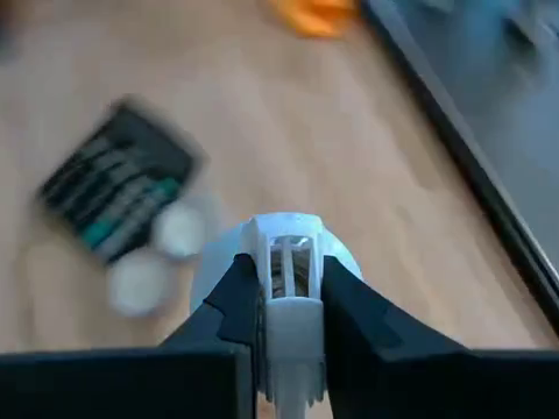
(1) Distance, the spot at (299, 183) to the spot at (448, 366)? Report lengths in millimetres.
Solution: It comes to 399mm.
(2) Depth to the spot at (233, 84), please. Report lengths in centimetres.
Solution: It's 47.8cm away.
